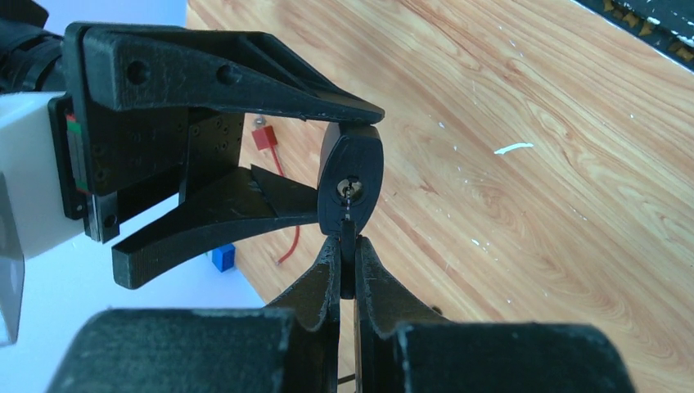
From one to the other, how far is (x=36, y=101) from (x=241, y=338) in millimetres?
134

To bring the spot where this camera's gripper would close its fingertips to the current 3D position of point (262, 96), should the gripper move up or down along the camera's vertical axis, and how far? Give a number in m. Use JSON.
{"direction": "up", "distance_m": 0.061}

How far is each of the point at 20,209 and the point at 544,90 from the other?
32.5 cm

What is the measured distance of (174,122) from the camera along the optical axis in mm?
156

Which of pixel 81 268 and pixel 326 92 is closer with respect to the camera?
pixel 326 92

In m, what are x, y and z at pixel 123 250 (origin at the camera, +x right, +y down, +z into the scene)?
(-0.093, 0.021, 0.142)

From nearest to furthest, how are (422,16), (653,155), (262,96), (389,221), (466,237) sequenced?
(262,96) < (653,155) < (422,16) < (466,237) < (389,221)

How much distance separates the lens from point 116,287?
687 mm

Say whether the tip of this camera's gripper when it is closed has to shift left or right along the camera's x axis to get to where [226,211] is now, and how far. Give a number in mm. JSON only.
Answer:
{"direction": "left", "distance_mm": 63}

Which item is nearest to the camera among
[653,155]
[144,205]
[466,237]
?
[144,205]

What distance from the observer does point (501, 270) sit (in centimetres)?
36.0

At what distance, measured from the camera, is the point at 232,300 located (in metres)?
0.756

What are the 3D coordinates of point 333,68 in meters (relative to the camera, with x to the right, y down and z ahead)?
(-0.023, -0.155, 0.417)

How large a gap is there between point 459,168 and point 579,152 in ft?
0.344

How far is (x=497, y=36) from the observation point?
0.290 metres

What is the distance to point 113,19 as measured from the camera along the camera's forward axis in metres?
0.565

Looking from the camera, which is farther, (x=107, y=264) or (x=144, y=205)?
(x=107, y=264)

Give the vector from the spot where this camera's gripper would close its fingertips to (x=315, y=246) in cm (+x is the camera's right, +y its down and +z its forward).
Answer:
(-5.9, 5.7, 41.4)

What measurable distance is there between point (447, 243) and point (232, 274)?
56.0cm

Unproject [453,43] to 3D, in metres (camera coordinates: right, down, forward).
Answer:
(0.090, -0.140, 0.315)

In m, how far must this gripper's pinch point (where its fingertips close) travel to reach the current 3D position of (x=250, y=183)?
0.088

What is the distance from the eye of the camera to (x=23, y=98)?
117 millimetres

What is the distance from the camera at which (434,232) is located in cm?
40.0

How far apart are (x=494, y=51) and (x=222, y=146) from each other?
0.235 meters

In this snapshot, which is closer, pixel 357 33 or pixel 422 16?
pixel 422 16

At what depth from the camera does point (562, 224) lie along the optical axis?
306 mm

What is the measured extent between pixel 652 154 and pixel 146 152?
0.317 m
